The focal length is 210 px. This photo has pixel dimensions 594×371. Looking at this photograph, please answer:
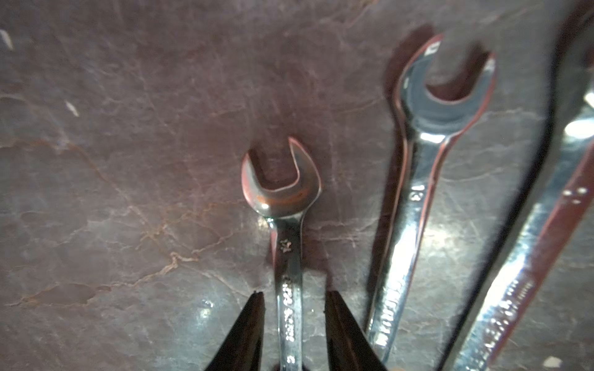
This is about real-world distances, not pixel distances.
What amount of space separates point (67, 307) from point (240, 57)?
0.18m

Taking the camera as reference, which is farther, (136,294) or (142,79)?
(136,294)

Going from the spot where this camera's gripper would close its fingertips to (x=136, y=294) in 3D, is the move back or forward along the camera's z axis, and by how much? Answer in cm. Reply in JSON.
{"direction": "forward", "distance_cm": 2.4}

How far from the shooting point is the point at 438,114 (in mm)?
62

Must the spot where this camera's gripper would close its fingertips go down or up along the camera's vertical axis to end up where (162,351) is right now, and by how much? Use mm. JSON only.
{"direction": "down", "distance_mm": 53}

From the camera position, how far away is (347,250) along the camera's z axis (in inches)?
3.50

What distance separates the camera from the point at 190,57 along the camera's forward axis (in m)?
0.07

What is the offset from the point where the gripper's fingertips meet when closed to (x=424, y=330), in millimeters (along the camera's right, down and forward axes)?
(62, 15, 4)

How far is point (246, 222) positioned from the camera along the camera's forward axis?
9.1cm

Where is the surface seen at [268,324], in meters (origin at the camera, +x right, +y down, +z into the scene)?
(-0.014, 0.072, 0.113)

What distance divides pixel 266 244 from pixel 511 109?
0.316ft

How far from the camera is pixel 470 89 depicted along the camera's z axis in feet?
0.20

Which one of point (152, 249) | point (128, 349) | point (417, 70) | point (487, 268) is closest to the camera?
point (417, 70)

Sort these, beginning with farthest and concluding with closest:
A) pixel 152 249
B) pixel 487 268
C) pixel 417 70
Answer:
pixel 152 249 > pixel 487 268 > pixel 417 70

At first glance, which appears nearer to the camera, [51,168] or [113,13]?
[113,13]

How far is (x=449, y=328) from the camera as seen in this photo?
0.10 m

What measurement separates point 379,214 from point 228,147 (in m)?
0.06

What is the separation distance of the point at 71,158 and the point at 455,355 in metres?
0.20

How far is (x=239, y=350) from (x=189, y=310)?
7.2 cm

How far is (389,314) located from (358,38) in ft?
0.33

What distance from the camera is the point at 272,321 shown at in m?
0.11

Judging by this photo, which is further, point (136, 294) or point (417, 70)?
point (136, 294)

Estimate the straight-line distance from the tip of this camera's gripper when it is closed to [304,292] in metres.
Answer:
0.007

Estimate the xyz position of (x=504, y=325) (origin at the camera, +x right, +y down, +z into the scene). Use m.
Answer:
(0.086, 0.055, 0.086)

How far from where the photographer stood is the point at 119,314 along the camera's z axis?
128mm

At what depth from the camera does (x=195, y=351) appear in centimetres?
13.1

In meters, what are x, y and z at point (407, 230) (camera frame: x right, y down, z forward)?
(0.042, 0.016, 0.077)
